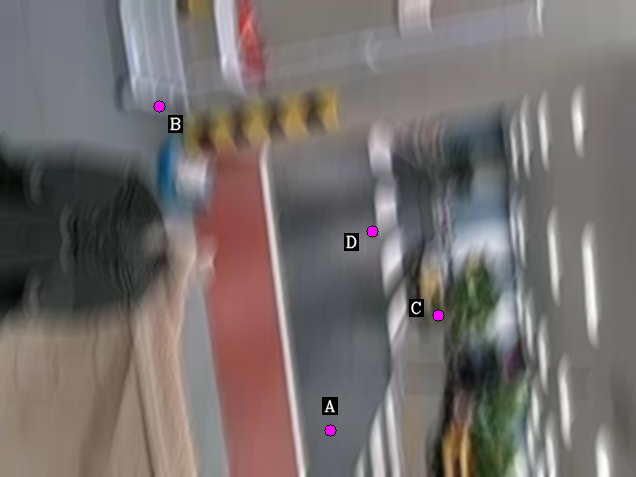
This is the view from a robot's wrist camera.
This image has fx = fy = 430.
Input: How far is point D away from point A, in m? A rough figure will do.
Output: 3.0 m.
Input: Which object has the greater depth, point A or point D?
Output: Point D.
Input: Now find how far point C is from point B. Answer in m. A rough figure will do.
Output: 7.4 m.
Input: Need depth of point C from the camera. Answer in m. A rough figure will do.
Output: 8.4 m.
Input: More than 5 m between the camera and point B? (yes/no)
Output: No.
